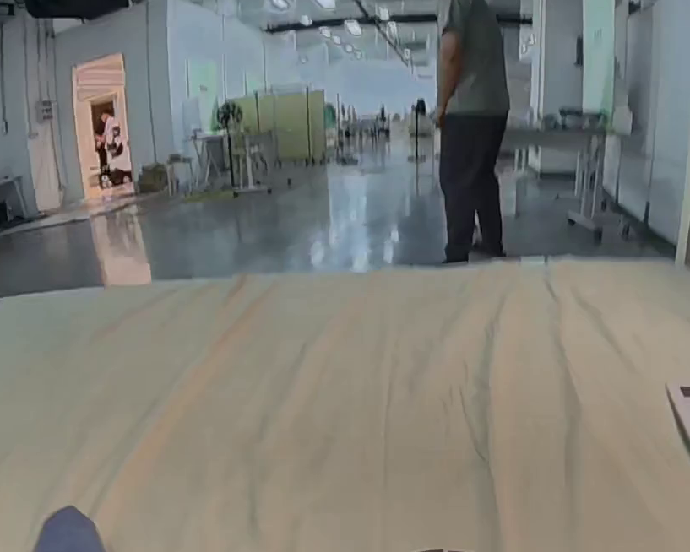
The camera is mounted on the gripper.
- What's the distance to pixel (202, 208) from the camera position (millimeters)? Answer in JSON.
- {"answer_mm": 5080}
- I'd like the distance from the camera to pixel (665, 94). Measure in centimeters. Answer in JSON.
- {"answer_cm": 259.6}
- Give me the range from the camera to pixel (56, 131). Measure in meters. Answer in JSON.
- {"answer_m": 6.651}
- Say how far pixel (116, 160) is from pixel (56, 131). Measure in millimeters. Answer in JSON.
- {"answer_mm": 1197}
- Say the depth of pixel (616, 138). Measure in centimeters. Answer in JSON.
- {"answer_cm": 352.7}
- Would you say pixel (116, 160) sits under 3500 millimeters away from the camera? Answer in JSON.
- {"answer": false}
